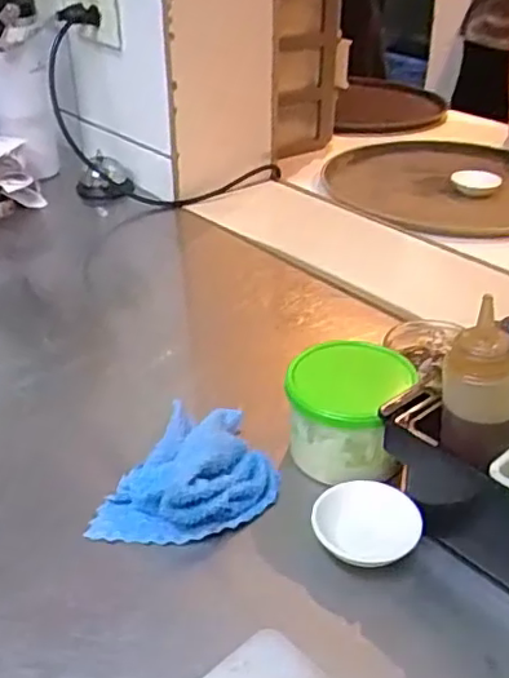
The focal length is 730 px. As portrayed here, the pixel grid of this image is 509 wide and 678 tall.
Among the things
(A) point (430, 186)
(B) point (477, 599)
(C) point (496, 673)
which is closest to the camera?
(C) point (496, 673)

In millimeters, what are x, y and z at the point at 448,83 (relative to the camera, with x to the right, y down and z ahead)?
(659, -864, 2494)

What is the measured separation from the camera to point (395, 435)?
506 mm

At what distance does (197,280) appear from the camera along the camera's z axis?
3.539 feet

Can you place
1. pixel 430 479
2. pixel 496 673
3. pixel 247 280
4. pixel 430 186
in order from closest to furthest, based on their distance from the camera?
pixel 496 673 → pixel 430 479 → pixel 247 280 → pixel 430 186

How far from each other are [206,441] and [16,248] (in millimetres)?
618

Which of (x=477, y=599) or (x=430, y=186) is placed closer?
(x=477, y=599)

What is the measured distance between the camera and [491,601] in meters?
0.466

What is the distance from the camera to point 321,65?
4.019 ft

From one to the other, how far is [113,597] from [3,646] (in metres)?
0.072

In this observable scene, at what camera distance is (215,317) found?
3.570ft

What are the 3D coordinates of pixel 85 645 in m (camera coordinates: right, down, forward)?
(-0.104, 0.189, 0.441)

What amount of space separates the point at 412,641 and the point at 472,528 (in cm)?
9.3

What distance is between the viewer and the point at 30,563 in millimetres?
499

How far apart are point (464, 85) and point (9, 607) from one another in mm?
2333

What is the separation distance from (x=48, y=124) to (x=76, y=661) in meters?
0.819

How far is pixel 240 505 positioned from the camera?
52.6 cm

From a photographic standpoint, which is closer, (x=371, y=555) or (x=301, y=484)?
(x=371, y=555)

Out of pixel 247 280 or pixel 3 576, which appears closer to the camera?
pixel 3 576

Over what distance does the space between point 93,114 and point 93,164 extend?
0.368ft

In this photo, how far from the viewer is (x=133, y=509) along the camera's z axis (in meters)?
0.531

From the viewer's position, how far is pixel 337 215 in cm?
99.5

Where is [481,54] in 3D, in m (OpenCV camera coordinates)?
(0.684, -0.855, 2.223)
